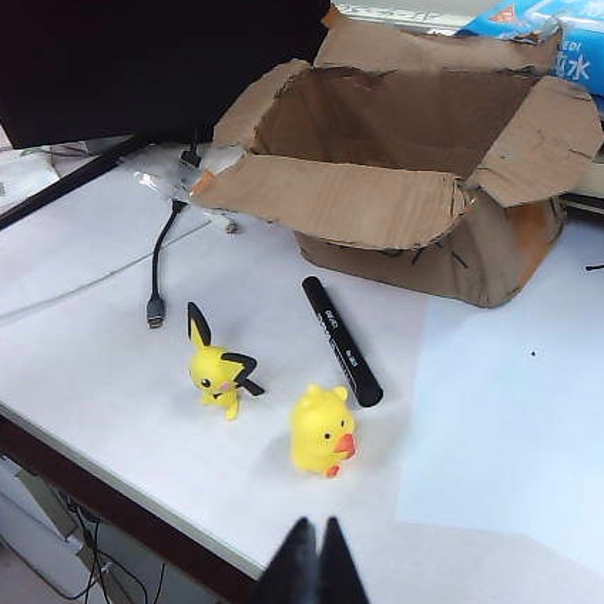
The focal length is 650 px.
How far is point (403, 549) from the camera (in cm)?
35.2
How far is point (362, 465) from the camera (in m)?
0.397
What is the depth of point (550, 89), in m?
0.416
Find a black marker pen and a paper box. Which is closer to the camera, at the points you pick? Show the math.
Black marker pen: pixel (361, 376), depth: about 43.3 cm
Paper box: pixel (413, 155), depth: about 53.6 cm
Compare the depths: 43.3 < 53.6
Answer: black marker pen
